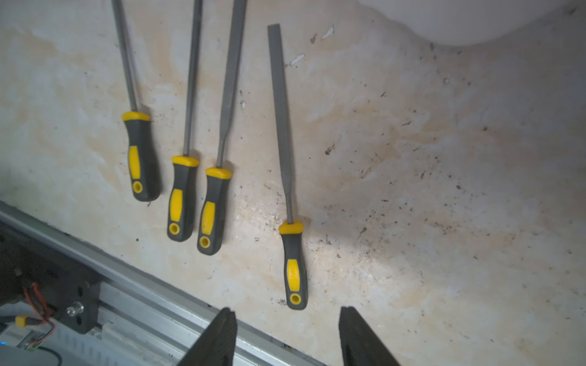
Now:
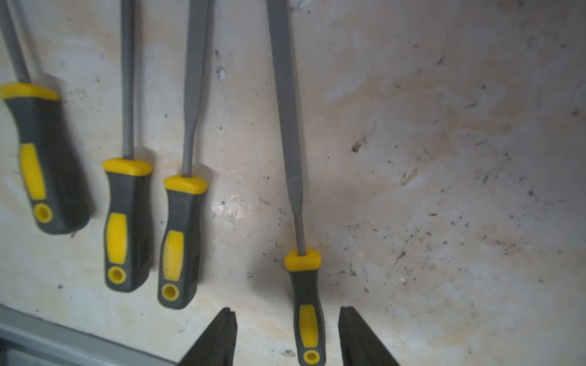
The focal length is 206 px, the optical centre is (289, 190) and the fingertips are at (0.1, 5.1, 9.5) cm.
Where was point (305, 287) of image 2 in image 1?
[290, 246]
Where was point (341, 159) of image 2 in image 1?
[318, 159]
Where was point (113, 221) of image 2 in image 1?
[175, 194]
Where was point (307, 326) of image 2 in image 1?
[292, 275]
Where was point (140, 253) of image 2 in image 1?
[189, 216]
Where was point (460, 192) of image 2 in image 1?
[404, 184]
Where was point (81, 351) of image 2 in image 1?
[145, 287]
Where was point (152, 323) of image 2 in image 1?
[191, 270]
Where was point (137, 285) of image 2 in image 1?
[185, 237]
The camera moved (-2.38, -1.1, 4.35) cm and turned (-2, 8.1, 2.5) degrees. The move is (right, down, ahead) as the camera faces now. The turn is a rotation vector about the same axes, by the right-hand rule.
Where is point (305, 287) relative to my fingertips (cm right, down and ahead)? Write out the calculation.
Same point in image 1: (290, 246)
Lens distortion: small
Without the rotation = (290, 246) rotated by (2, -8.1, -2.5) degrees = (263, 239)
Parallax in y = 239 - 287 = -48 px
Pixels from centre = 239 - 190 = 49 px
Depth = (focal length * move down - pixels from centre * move ahead) / parallax = (206 * (-1.1) - 49 * 4.35) / (-48) = (-226.6 - 213.15) / (-48) = -439.75 / (-48) = 9.2 cm
Right of the camera ≈ 0.7 cm
Down from the camera ≈ 4.0 cm
From the fingertips = (right, down, depth) - fingertips = (0.7, 4.0, 9.2) - (0.1, 5.1, 9.5) = (0.6, -1.1, -0.3) cm
Between the fingers? maybe
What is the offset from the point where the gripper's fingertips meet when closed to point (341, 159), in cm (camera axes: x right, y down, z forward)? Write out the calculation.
Same point in image 1: (318, 159)
Lens distortion: small
Without the rotation = (318, 159) rotated by (2, -8.1, -2.5) degrees = (287, 151)
Parallax in x = 287 - 341 = -54 px
Pixels from centre = 287 - 289 = -2 px
Depth = (focal length * move right - pixels from centre * move ahead) / parallax = (206 * (-2.38) - (-2) * 4.35) / (-54) = (-490.28 - (-8.7)) / (-54) = -481.58 / (-54) = 8.9 cm
Right of the camera = (x - centre x) * depth / focal length = (341 - 289) * 8.9 / 206 = 2.2 cm
Down from the camera = (y - centre y) * depth / focal length = (159 - 190) * 8.9 / 206 = -1.3 cm
From the fingertips = (right, down, depth) - fingertips = (2.2, -1.3, 8.9) - (0.1, 5.1, 9.5) = (2.1, -6.4, -0.6) cm
Between the fingers? no
